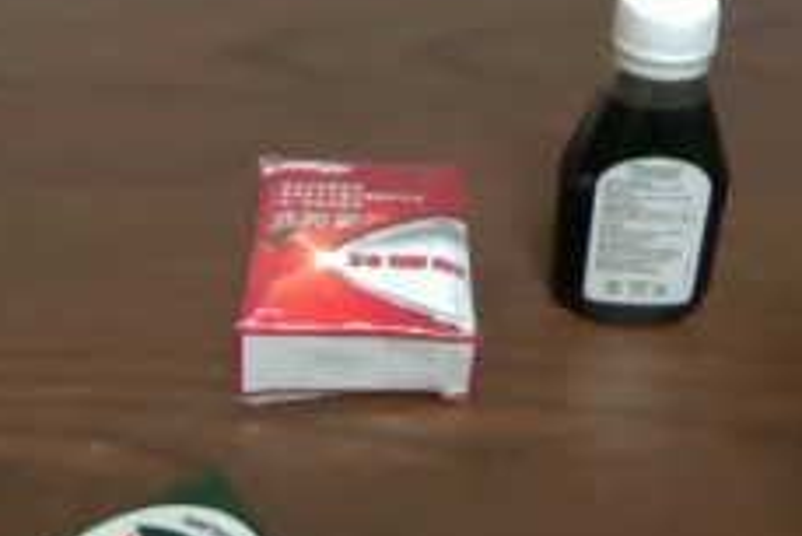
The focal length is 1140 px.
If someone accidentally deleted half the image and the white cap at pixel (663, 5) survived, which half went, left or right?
left

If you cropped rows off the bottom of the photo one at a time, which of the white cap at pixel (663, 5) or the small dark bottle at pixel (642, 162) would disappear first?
the small dark bottle

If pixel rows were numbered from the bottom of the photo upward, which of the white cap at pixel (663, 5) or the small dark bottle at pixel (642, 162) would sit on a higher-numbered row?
the white cap

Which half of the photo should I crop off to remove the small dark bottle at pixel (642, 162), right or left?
right

